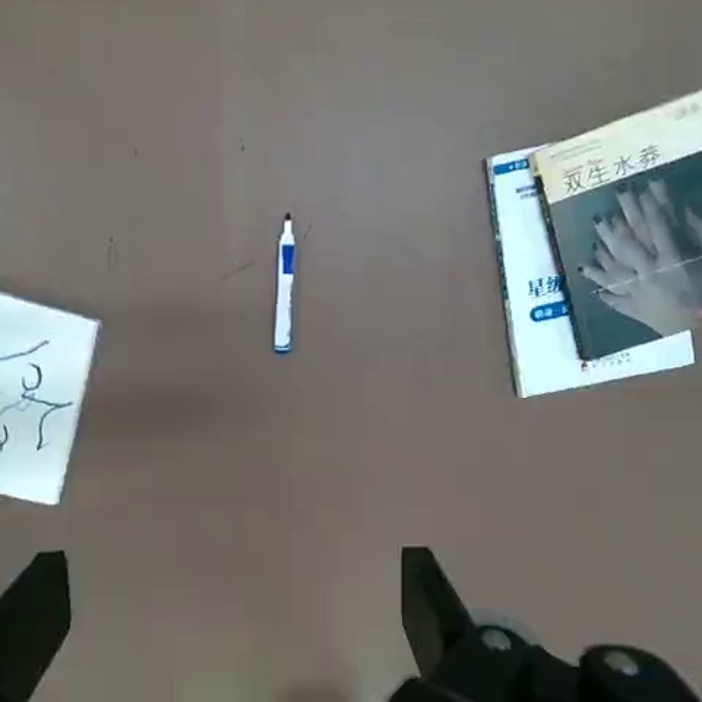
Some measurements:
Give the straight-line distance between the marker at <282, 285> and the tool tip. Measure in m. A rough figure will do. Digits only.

0.42

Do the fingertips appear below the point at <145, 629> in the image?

no

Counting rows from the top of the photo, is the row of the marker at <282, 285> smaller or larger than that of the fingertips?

smaller

